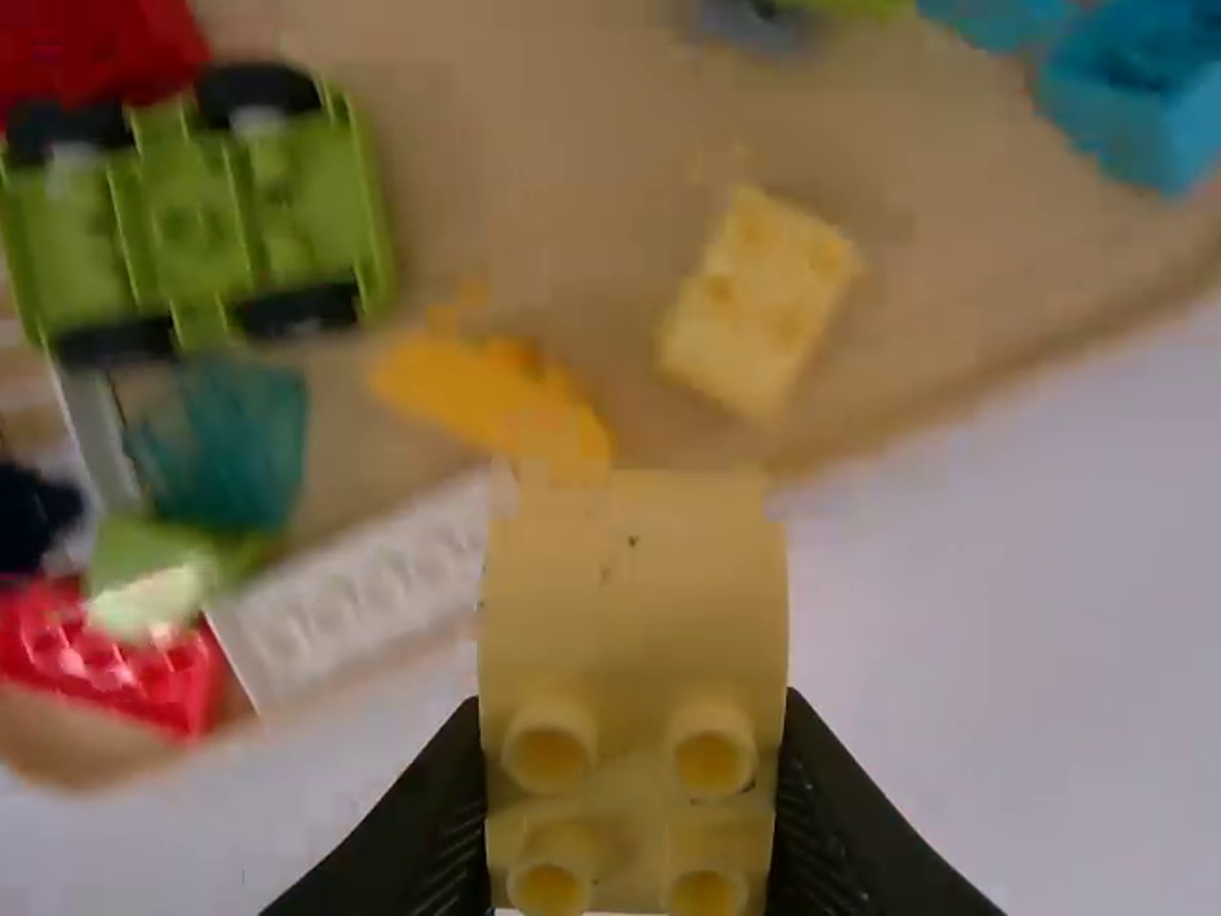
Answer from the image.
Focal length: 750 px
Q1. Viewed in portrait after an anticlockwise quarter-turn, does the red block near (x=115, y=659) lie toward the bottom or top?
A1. Bottom.

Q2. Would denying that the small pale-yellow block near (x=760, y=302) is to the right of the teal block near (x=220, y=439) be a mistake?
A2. Yes.

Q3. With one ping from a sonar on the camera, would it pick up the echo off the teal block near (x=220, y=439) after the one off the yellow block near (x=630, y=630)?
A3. Yes.

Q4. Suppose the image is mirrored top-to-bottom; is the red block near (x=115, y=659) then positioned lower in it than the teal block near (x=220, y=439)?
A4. No.

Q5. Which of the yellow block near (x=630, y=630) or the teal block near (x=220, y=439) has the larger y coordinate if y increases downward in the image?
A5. The yellow block.

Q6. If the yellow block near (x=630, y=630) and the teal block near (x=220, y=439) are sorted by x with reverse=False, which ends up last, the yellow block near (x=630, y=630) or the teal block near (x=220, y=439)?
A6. The yellow block.

